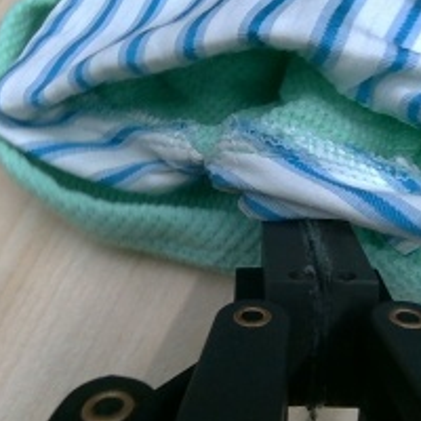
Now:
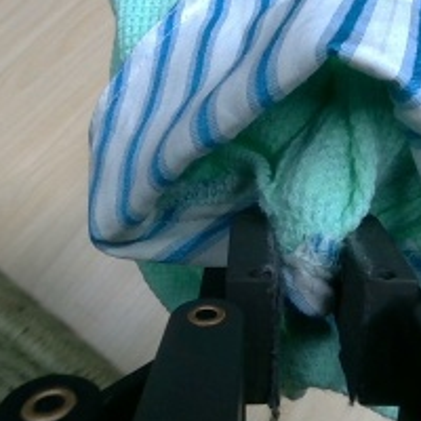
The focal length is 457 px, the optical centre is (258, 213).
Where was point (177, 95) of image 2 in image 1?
moved
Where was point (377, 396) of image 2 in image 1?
on the gripper
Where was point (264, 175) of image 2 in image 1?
moved
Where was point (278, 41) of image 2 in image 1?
moved
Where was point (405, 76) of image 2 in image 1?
moved
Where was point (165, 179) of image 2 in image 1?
moved
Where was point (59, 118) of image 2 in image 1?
out of view
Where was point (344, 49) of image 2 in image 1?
moved
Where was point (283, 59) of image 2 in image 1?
moved
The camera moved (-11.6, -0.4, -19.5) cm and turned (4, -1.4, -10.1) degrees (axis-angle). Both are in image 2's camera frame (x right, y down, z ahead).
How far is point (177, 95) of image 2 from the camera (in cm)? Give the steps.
In image 1: it moved, so can't triangulate
Depth by eye ≈ 9.1 cm
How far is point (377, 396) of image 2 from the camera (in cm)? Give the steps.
In image 1: it moves with the camera, so can't triangulate
Depth by eye ≈ 8.2 cm
